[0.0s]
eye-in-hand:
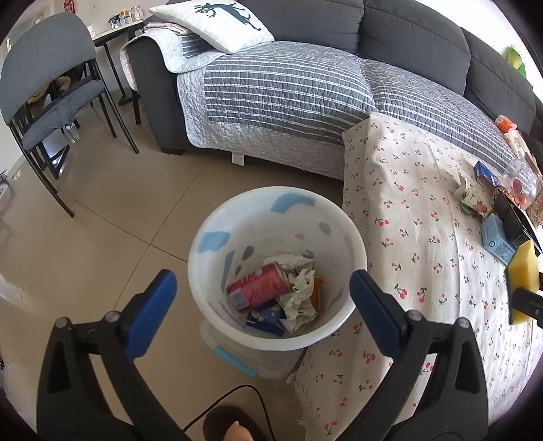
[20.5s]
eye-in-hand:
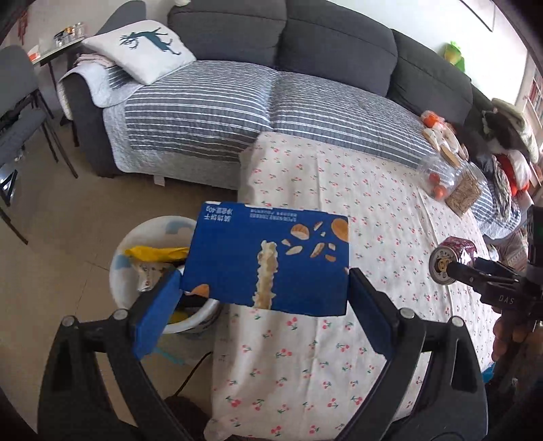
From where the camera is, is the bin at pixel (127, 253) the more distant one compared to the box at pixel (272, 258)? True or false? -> True.
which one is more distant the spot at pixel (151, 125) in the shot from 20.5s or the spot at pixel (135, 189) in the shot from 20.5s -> The spot at pixel (135, 189) in the shot from 20.5s.
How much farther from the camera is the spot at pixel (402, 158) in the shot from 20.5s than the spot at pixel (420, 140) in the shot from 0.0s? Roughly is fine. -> 19cm.
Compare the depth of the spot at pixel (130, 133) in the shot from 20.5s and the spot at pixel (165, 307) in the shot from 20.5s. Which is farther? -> The spot at pixel (130, 133) in the shot from 20.5s.
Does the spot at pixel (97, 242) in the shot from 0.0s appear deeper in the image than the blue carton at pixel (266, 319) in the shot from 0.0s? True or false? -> True.
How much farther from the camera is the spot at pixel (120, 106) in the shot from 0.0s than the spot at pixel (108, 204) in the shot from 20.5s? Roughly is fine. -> 67cm.
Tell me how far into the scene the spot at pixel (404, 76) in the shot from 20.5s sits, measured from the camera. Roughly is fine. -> 70cm.
